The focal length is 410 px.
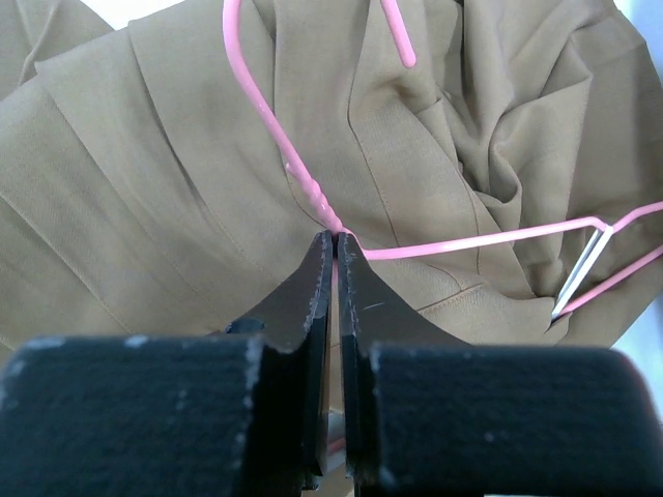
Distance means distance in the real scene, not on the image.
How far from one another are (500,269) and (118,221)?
223 millimetres

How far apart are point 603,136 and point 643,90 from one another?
41 millimetres

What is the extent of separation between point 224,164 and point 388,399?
20.4 cm

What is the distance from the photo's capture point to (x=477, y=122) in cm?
23.9

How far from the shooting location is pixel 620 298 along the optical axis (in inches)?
9.57

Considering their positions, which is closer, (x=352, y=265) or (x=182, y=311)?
(x=352, y=265)

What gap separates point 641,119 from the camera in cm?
25.5

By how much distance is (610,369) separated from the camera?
0.035 meters

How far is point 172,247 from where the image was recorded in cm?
22.0

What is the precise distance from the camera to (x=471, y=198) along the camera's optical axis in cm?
23.3

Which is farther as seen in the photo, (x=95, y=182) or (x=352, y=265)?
(x=95, y=182)

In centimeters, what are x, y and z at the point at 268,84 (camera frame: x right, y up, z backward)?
(-3.7, 9.2, -22.4)

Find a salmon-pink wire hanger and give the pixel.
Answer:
(488, 240)

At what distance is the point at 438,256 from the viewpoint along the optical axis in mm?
239

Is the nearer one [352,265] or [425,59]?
[352,265]

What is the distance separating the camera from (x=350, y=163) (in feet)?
0.739

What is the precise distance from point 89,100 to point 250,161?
9.2 cm

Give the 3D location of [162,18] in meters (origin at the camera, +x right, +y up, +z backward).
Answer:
(-0.097, 0.129, -0.223)
